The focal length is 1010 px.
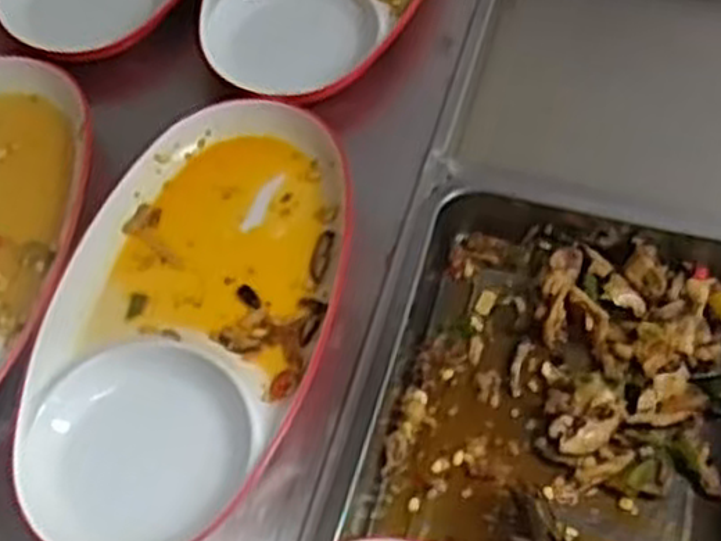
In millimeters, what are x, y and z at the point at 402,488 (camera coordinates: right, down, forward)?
(28, 141, 655)

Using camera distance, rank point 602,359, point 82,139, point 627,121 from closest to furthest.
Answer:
point 602,359 → point 82,139 → point 627,121

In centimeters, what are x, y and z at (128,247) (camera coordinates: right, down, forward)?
(-16.3, -1.6, 71.7)

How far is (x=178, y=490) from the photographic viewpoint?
2.016 feet

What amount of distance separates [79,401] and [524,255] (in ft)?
1.077

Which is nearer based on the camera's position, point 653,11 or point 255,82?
point 255,82

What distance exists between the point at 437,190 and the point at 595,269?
0.128 m

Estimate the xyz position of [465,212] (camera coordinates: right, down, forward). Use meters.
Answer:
(0.078, -0.043, 0.746)

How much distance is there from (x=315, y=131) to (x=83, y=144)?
0.171 metres

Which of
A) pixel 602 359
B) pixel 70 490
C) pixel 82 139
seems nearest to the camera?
pixel 70 490

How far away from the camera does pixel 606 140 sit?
90.9 centimetres

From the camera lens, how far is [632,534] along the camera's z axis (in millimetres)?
635

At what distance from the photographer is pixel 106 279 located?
0.701 m

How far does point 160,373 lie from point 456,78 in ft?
1.125

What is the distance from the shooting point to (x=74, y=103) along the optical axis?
0.782m

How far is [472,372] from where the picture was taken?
698 millimetres

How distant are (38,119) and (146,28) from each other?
119mm

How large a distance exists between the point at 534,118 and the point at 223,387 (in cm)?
43.6

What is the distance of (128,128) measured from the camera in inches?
32.01

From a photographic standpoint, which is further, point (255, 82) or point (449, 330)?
point (255, 82)

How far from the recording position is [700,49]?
2.947ft

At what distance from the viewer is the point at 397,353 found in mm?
672

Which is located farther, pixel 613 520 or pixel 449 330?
pixel 449 330
